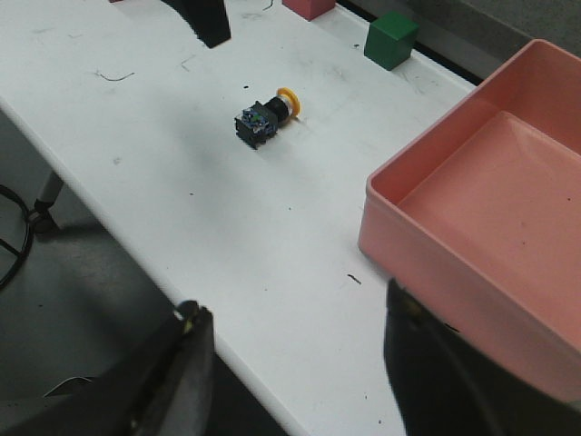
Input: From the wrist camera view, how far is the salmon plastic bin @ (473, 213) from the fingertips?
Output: Distance is 16.6 inches.
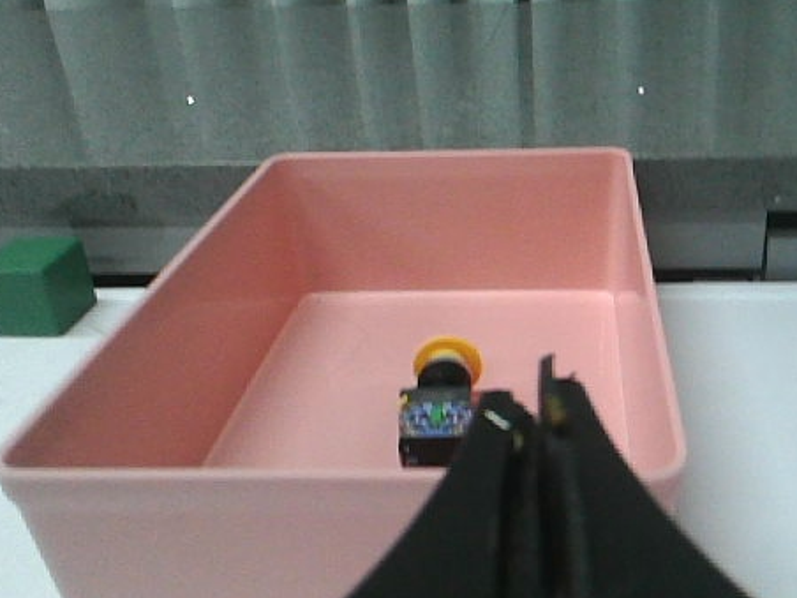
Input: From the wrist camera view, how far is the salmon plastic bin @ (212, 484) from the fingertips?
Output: Distance is 8.5 inches.
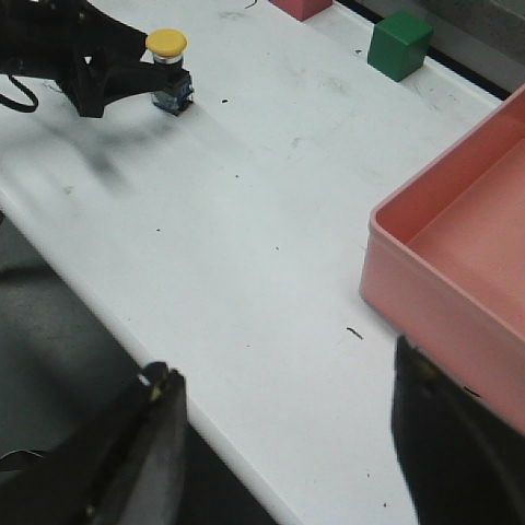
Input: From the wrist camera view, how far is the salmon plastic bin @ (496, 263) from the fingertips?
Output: Distance is 16.4 inches.
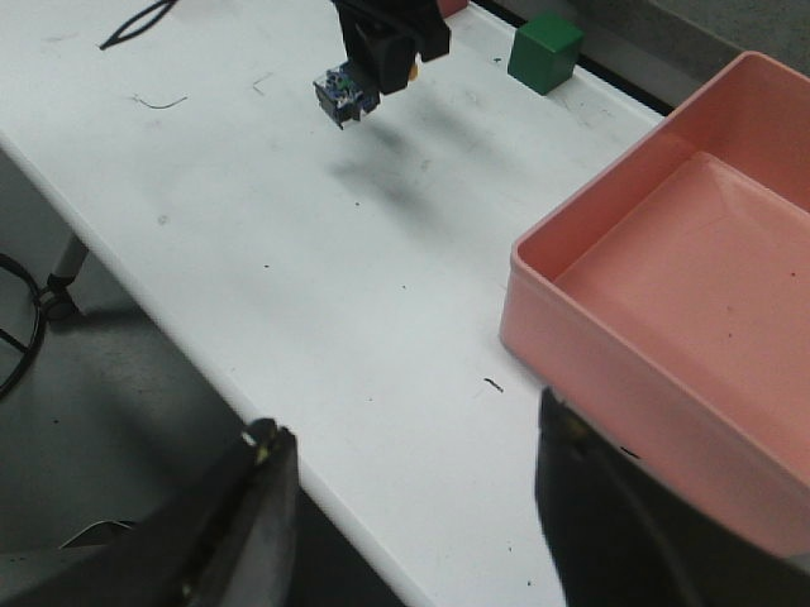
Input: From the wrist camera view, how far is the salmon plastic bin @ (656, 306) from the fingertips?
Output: Distance is 16.3 inches.
